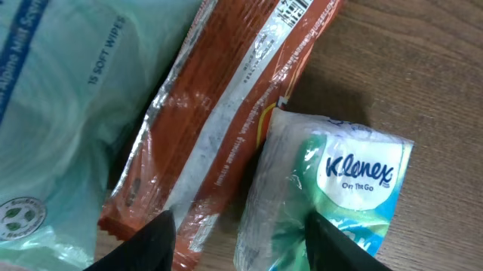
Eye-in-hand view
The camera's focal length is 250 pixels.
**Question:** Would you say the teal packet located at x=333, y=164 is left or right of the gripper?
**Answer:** From what I can see, right.

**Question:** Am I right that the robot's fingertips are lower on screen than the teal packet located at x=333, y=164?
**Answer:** Yes.

